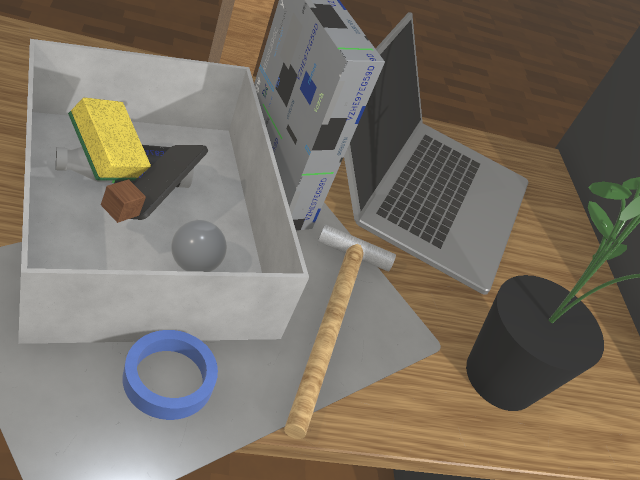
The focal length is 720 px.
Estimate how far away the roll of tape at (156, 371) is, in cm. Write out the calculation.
Physical size ≈ 9.7 cm
Opposite edges: (125, 366), (214, 383)
Apparent size = √((214 − 125)² + (383 − 366)²) = 91 px
Distance from the camera = focal length × physical size / apparent size = 720 × 9.7 / 91 = 76.7 cm
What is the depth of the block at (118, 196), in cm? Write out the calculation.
Physical size ≈ 5.0 cm
Opposite edges: (108, 186), (137, 215)
Apparent size = √((137 − 108)² + (215 − 186)²) = 41 px
Distance from the camera = focal length × physical size / apparent size = 720 × 5.0 / 41 = 87.8 cm
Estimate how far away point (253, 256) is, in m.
0.973
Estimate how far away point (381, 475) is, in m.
1.896
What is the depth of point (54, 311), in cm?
75.6
